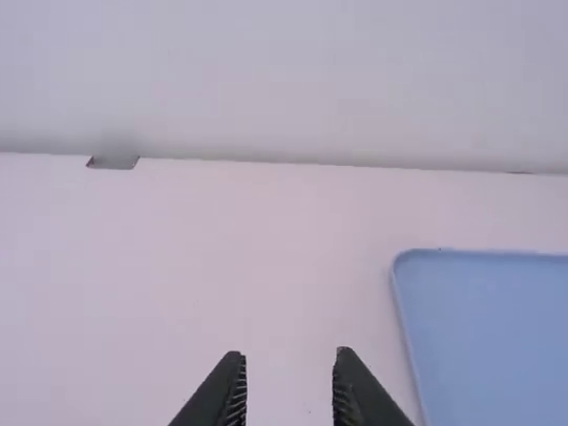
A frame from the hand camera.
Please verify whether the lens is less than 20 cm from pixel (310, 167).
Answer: No
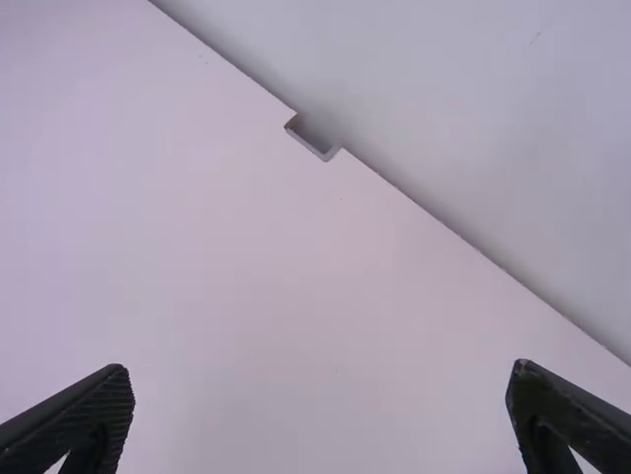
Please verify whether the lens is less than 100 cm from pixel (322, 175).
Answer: Yes
